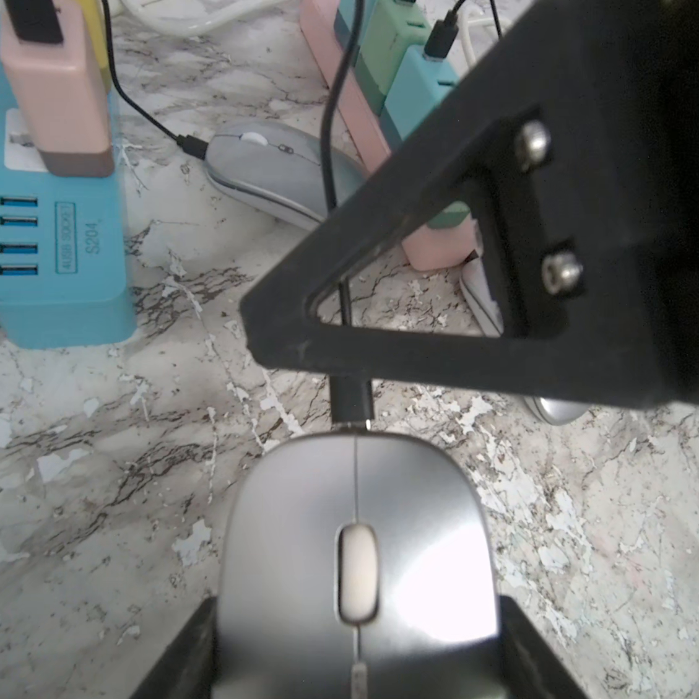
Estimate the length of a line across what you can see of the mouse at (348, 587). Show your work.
Actual size: about 5.2 cm
Edges: (220, 587), (494, 587)
Apparent size = 494 - 220 = 274 px
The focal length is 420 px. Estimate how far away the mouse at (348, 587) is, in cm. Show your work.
Distance from the camera = focal length * actual size / apparent size = 420 * 5.2 / 274 = 8.0 cm
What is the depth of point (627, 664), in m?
0.209
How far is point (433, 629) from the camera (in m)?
0.076
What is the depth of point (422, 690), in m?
0.074
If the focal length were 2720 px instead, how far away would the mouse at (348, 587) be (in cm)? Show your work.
Distance from the camera = focal length * actual size / apparent size = 2720 * 5.2 / 274 = 51.6 cm
